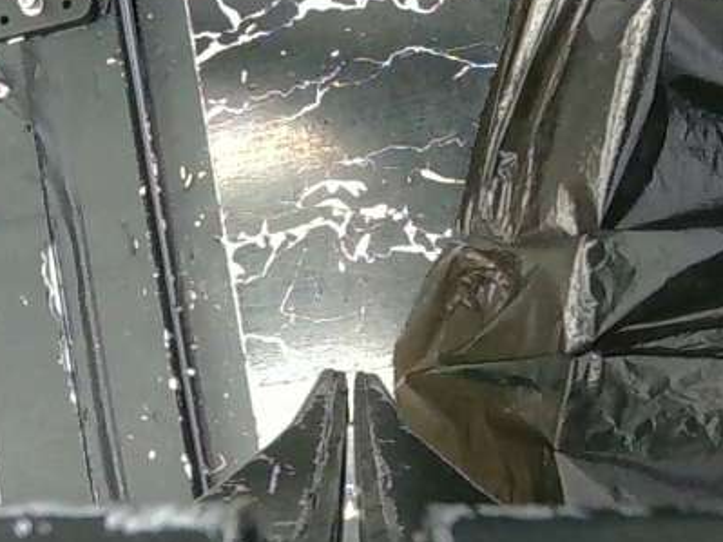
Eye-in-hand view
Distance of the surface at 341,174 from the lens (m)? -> 0.405 metres
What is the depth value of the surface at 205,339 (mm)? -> 413 millimetres
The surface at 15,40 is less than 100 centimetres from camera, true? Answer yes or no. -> Yes
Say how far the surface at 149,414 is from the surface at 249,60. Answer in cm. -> 21.3 centimetres
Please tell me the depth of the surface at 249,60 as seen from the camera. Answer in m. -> 0.416 metres
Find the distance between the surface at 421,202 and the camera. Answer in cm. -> 39.9 centimetres
